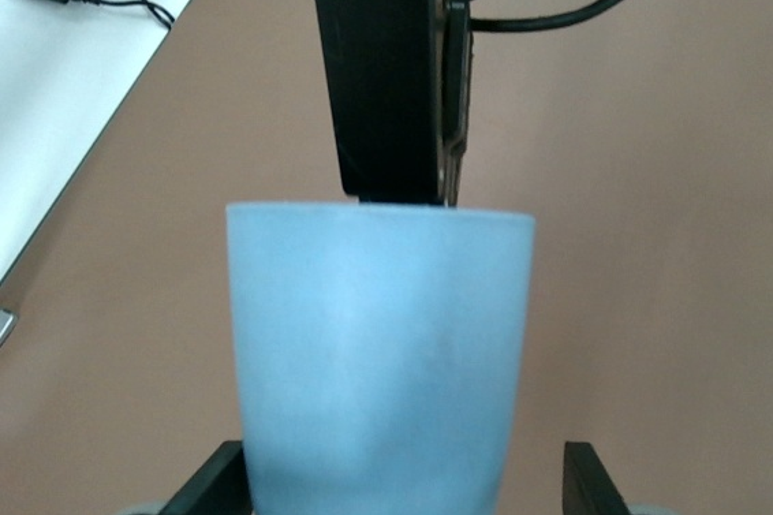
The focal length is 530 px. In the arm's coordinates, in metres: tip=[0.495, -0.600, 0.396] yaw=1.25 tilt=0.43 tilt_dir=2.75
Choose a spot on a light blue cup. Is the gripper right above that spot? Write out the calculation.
Light blue cup: at (377, 312)
Where the gripper would land: (408, 473)
Error right in the image: about -0.005 m
Error up in the image: about 0.033 m
Image right, in the arm's axes = (cos(yaw), sin(yaw)) = (cos(1.25), sin(1.25)) = (0.315, 0.949)
Image up, in the arm's axes = (-sin(yaw), cos(yaw)) = (-0.949, 0.315)
Move = error right * image right + error up * image up = -0.005 * (0.315, 0.949) + 0.033 * (-0.949, 0.315) = (-0.033, 0.006) m
Goal = tip + move = (0.495, -0.600) + (-0.033, 0.006) = (0.462, -0.594) m
Length of the move = sqrt((-0.033)^2 + 0.006^2) = 0.034 m
Lined up (within 0.02 m)? 0.034 >= 0.02, so no
